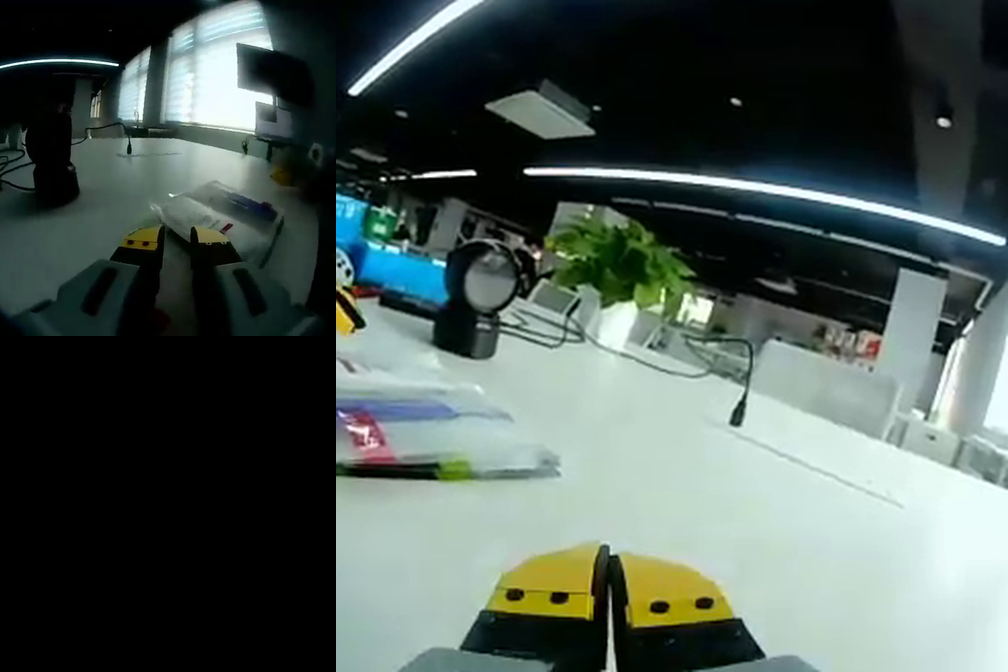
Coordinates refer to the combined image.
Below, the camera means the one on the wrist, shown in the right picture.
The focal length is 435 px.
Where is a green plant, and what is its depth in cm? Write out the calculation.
Pixel: (618, 266)
Endpoints: (554, 232), (683, 295)
Apparent size = √((683 - 554)² + (295 - 232)²) = 144 px
Actual size ≈ 34.5 cm
Depth = focal length · actual size / apparent size = 435 · 34.5 / 144 = 104.2 cm
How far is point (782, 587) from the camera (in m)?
0.19
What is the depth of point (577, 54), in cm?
299.0
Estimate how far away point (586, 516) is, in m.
0.21
